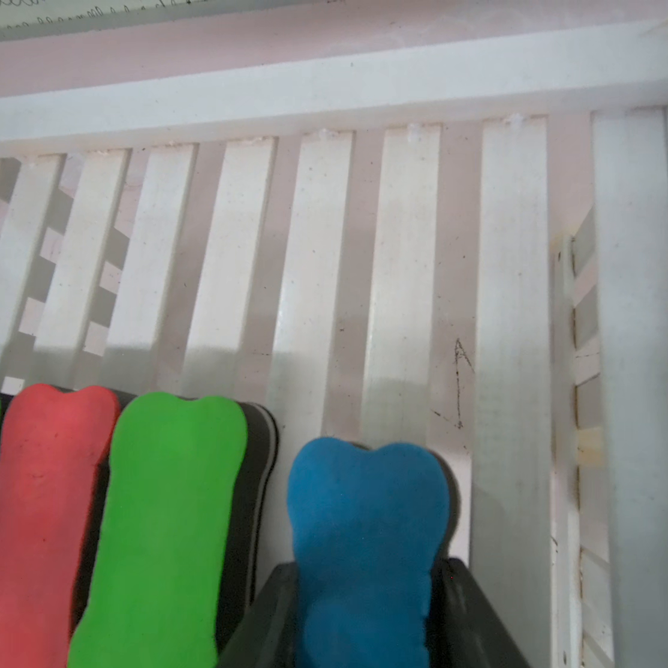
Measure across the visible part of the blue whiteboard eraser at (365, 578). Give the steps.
True size: about 2.9 cm
Endpoints: (297, 578), (432, 578)
Size in pixels = 432 - 297 = 135 px
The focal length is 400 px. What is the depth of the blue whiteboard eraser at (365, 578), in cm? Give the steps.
Depth = focal length * true size / size in pixels = 400 * 2.9 / 135 = 8.6 cm
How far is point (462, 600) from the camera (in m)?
0.08
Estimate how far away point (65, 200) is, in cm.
16.5
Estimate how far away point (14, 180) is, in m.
0.18
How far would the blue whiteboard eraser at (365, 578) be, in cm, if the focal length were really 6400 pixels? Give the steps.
Depth = focal length * true size / size in pixels = 6400 * 2.9 / 135 = 137.5 cm
